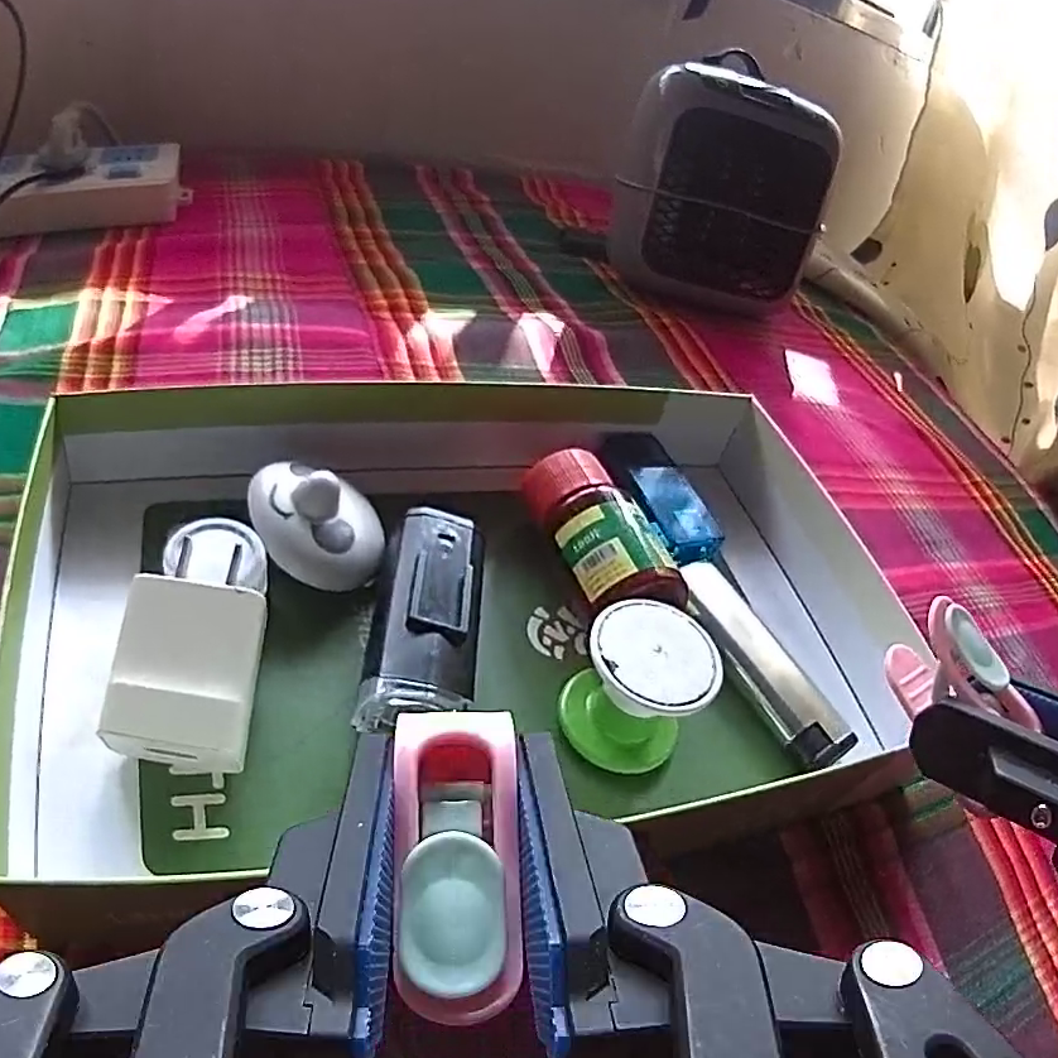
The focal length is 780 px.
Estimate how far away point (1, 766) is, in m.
0.136
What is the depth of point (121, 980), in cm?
6.9
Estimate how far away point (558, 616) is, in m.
0.227
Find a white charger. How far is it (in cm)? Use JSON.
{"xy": [184, 664], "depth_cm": 16.5}
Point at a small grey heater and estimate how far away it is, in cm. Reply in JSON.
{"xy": [725, 184], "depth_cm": 35.7}
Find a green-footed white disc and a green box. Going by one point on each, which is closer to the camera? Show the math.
Green-footed white disc: pixel (639, 684), depth ≈ 17.4 cm
Green box: pixel (10, 695), depth ≈ 14.9 cm
Compare the depths: 14.9 < 17.4
Closer: green box
